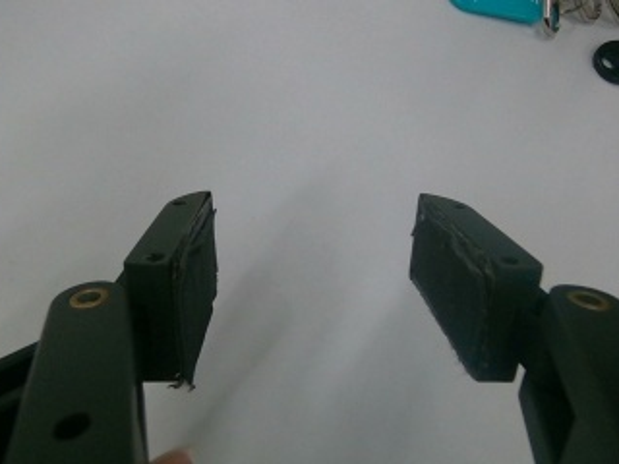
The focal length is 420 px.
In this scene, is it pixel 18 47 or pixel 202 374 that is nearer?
pixel 202 374

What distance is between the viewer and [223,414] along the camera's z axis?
132 millimetres

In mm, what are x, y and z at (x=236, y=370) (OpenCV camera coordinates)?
(-24, 45, 136)

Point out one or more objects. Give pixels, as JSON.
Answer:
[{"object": "teal tag", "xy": [498, 6]}]

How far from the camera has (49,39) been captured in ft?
0.526

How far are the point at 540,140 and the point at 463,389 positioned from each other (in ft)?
0.356

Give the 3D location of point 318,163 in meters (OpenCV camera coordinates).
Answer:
(0.003, -0.026, 0.162)

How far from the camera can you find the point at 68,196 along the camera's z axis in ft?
0.472

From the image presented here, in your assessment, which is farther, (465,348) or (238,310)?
(238,310)

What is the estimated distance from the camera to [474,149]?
17.5 cm

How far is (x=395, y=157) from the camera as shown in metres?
0.168

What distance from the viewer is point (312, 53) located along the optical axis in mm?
176

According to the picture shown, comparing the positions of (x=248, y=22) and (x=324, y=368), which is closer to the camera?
(x=324, y=368)

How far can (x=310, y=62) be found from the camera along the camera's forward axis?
17.5 centimetres

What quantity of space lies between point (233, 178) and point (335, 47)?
0.075 meters

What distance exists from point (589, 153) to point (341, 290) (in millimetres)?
124

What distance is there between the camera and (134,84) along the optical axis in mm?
160

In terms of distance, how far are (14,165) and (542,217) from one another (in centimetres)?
20.0
